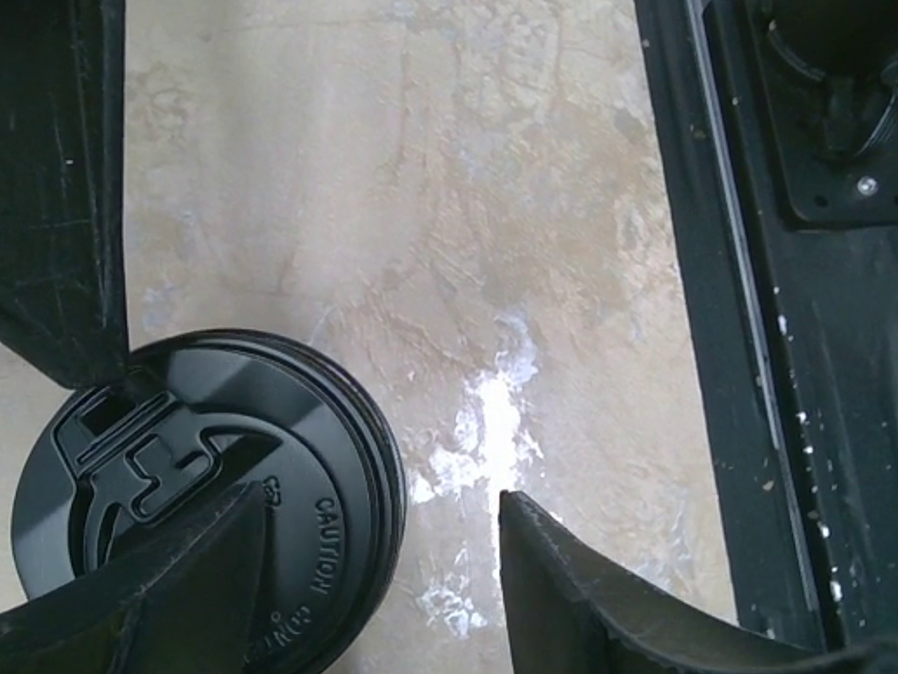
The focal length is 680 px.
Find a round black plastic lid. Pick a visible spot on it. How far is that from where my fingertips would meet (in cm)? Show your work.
Where the fingertips would meet: pixel (379, 506), depth ≈ 14.8 cm
Round black plastic lid: pixel (218, 410), depth ≈ 15.6 cm
Ahead = object depth - fingertip depth = 15.6 - 14.8 = 0.8 cm
Right of the fingertips ≈ -3.7 cm
Down from the fingertips ≈ -2.1 cm
Total distance = √(ahead² + right² + down²) = √(0.8² + (-3.7)² + (-2.1)²) = 4.3 cm
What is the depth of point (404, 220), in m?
0.295
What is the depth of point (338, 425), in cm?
15.8
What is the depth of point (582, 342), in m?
0.291
